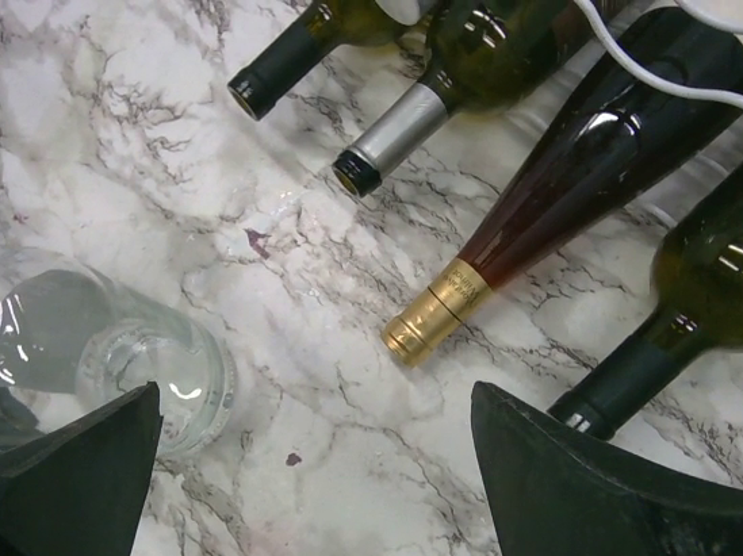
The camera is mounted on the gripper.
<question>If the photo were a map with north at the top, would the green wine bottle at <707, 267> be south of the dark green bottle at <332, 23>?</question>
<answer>yes</answer>
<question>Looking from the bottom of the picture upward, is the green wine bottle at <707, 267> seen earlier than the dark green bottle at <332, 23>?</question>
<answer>yes</answer>
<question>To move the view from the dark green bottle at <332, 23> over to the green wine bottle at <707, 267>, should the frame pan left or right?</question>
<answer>right</answer>
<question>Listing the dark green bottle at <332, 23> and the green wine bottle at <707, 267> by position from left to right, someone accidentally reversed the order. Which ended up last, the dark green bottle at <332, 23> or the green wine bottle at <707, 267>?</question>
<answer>the dark green bottle</answer>
